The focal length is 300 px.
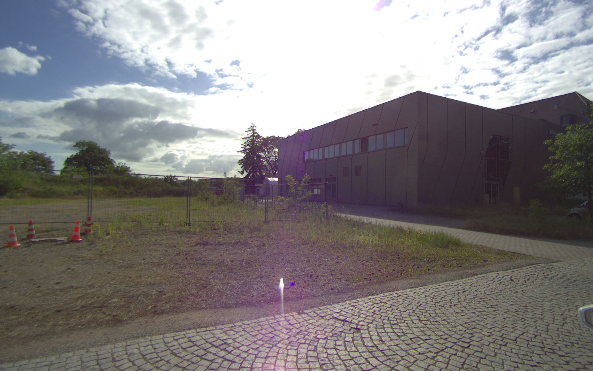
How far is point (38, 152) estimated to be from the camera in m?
61.8

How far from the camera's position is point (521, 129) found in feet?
114

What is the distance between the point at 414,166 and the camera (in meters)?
27.0

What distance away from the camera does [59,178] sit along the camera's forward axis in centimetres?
5474

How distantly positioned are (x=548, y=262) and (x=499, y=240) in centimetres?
305

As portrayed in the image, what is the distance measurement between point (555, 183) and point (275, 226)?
13924 millimetres

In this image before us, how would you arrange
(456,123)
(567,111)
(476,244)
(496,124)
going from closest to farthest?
1. (476,244)
2. (456,123)
3. (496,124)
4. (567,111)

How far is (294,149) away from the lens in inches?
1857

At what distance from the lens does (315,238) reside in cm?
957

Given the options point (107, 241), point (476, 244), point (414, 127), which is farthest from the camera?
point (414, 127)

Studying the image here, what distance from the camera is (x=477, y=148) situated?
31.0 metres

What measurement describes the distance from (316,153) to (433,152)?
1695cm

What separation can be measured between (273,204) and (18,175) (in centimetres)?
4320

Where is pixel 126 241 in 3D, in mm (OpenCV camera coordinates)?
(-4403, 1328, 7758)

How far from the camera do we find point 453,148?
95.9ft

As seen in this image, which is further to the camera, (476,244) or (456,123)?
(456,123)

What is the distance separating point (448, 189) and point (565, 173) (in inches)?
594

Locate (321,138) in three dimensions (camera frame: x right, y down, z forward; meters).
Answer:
(2.99, -6.30, 40.55)

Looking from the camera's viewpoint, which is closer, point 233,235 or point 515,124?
point 233,235

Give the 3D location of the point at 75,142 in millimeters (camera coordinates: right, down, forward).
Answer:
(-56171, -10810, 76635)

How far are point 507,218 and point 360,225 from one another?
268 inches

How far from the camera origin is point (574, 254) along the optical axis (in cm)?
775
